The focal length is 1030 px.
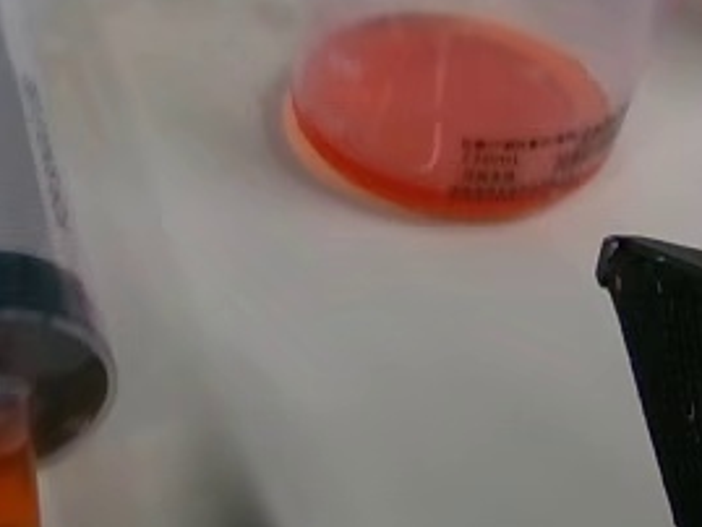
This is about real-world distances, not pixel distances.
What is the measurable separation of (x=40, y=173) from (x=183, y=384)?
41 millimetres

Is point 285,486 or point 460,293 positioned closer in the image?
point 285,486

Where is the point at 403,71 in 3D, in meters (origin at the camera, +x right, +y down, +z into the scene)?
(0.009, -0.034, 0.184)

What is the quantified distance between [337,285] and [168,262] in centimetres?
3.1

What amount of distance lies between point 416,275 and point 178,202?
0.05 metres

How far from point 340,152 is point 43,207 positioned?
6.8 centimetres

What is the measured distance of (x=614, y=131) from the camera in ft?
0.67

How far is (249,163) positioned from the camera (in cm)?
20.9

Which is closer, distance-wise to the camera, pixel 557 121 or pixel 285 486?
pixel 285 486

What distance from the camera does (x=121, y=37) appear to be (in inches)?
9.31

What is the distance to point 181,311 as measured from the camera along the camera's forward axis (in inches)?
6.97

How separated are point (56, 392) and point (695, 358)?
85mm

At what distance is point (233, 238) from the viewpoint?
192 mm

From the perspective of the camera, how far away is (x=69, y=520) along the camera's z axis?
0.476 ft

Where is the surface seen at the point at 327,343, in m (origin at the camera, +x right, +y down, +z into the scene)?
(-0.004, 0.013, 0.176)

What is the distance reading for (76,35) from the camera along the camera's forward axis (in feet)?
0.77

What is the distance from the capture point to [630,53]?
0.19 m

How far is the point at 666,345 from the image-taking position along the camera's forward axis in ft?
0.32

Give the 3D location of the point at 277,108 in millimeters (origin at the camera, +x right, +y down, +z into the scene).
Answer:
(-16, -34, 224)
